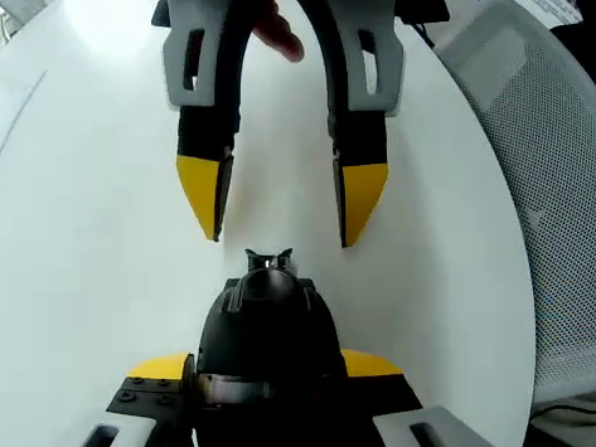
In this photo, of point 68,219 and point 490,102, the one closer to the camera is point 68,219.
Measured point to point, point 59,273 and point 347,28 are 244 millimetres apart.
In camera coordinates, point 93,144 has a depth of 183 millimetres.
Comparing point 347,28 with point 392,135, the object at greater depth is point 392,135.
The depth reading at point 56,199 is 164 millimetres.
